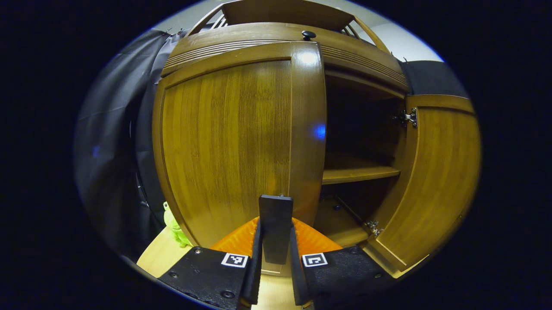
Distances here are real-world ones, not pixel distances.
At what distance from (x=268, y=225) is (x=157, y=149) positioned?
23.0 cm

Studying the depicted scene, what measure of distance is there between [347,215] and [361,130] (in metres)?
0.378

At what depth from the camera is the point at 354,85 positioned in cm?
21.2

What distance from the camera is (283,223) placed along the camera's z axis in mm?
120

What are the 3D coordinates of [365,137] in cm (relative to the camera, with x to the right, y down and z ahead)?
(29.6, -7.2, 38.4)

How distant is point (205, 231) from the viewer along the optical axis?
218mm

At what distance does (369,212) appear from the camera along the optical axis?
0.351 metres

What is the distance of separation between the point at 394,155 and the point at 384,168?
0.181 ft

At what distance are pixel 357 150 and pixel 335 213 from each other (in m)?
0.301

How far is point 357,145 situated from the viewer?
431 mm

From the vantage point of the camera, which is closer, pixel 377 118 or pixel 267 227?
pixel 267 227

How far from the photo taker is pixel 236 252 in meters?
0.074

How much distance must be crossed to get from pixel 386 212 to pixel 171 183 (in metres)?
0.523

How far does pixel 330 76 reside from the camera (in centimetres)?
18.8

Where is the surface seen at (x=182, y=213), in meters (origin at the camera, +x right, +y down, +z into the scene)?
(-0.194, 0.132, 0.215)

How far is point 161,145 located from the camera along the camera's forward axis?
179mm

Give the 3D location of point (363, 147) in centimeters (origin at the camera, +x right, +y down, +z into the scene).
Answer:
(29.5, -3.5, 39.7)

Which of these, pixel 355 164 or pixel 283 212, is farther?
pixel 355 164

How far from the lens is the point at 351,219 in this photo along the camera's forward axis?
0.426 meters

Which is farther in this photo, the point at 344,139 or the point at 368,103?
the point at 344,139

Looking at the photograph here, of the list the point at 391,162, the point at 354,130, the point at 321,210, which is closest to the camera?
the point at 391,162

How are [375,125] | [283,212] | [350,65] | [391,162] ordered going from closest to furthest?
[283,212] → [350,65] → [391,162] → [375,125]

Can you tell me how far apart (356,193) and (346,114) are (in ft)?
1.158
